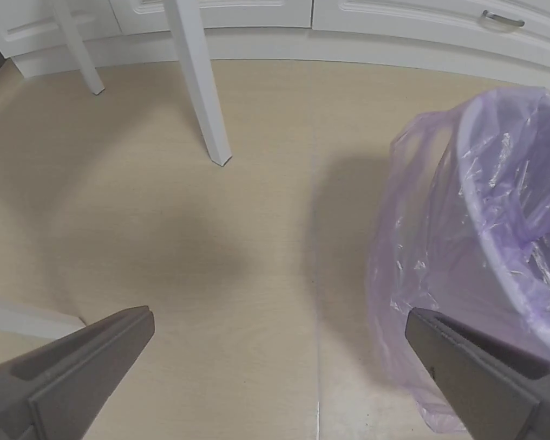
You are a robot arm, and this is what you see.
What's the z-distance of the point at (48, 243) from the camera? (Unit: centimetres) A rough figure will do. 39
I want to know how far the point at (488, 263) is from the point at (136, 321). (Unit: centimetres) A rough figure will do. 17
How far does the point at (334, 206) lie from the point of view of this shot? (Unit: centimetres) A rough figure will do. 41
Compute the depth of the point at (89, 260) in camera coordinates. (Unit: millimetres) 377
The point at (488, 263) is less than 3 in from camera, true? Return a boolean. false
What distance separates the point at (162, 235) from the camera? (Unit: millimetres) 394
